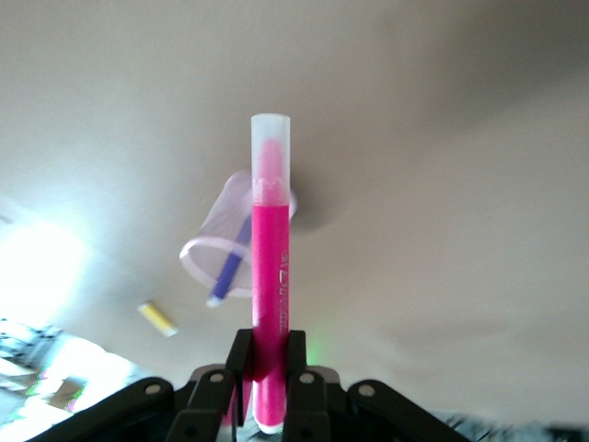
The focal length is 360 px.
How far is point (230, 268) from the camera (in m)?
0.345
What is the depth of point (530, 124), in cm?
25.1
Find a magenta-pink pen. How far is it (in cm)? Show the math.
Position in the image: (271, 128)
Endpoints: (252, 273), (288, 273)
Size in the image = 288 − 252 = 36 px
Real size ≈ 1.5 cm
Depth = focal length × real size ÷ size in the image = 360 × 1.5 ÷ 36 = 15.0 cm
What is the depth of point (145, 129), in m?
0.359
